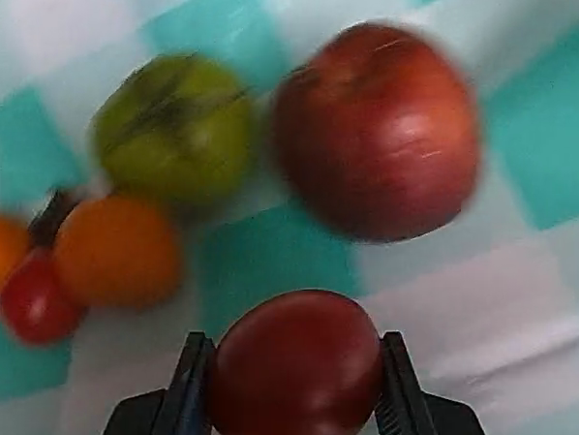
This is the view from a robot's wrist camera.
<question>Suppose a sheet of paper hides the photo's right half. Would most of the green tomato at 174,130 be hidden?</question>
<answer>No</answer>
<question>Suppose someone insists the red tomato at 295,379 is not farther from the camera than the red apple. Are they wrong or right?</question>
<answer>Right</answer>
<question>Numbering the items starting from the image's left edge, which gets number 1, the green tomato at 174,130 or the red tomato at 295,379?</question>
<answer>The green tomato</answer>
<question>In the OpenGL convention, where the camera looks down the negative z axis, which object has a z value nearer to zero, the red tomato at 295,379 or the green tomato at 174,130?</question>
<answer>The red tomato</answer>
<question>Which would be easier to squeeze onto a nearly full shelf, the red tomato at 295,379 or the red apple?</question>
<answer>The red tomato</answer>
